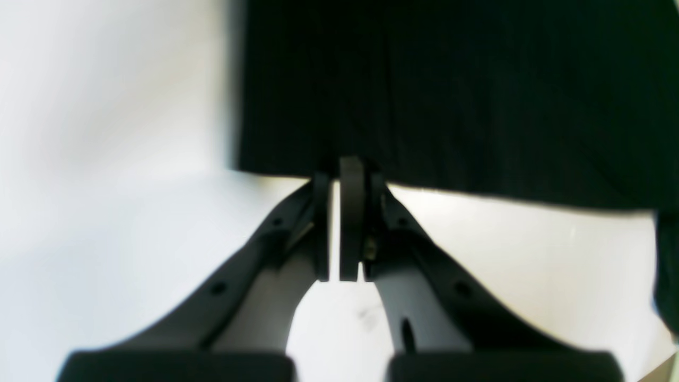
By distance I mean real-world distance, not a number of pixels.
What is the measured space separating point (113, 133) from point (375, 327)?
15.2cm

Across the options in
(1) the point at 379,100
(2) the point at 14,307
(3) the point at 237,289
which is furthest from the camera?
(1) the point at 379,100

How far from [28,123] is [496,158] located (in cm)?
23.1

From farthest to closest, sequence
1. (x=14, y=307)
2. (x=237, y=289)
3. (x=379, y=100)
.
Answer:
(x=379, y=100) > (x=14, y=307) > (x=237, y=289)

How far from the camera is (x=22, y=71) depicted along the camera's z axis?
0.344ft

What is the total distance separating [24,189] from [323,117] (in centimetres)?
12.0

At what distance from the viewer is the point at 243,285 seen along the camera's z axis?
0.062m

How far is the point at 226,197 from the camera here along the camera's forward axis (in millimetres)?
130

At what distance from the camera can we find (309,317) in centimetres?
14.2

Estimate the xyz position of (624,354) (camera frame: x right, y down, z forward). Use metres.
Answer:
(0.245, 0.141, 0.247)

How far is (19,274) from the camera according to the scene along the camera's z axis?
0.102 metres

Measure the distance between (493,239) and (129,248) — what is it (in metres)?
0.202

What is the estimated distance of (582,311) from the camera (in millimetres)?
228

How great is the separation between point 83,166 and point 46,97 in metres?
0.029

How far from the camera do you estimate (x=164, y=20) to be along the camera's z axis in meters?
0.125

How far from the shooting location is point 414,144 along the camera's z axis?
162 millimetres

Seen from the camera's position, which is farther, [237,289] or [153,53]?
[153,53]

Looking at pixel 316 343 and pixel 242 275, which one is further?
pixel 316 343

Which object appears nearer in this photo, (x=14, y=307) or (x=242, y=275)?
(x=242, y=275)

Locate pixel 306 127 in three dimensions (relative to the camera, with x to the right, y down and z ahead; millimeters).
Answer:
(-18, -32, 140)

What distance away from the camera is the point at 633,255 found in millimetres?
260

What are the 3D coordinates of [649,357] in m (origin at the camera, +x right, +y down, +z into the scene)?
(0.288, 0.155, 0.265)

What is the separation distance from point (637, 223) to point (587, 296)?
0.101 meters
